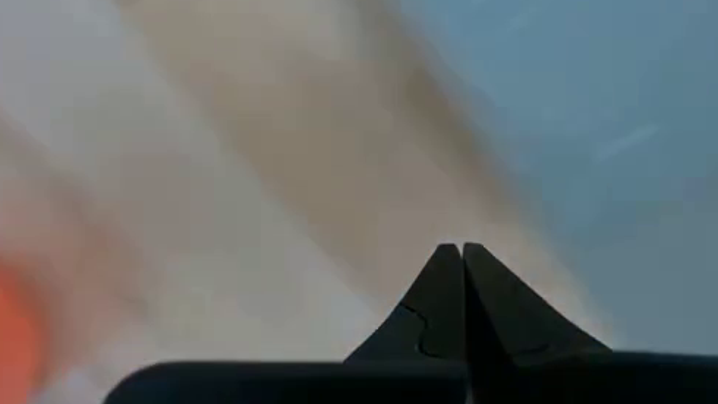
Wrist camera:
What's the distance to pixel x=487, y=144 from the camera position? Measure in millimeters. 139 mm
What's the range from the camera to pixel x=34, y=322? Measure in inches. 6 in
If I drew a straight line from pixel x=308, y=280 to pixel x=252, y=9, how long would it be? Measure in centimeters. 8 cm
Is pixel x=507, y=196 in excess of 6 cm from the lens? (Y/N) Y
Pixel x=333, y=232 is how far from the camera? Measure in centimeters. 15 cm
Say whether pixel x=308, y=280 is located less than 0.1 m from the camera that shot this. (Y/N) N
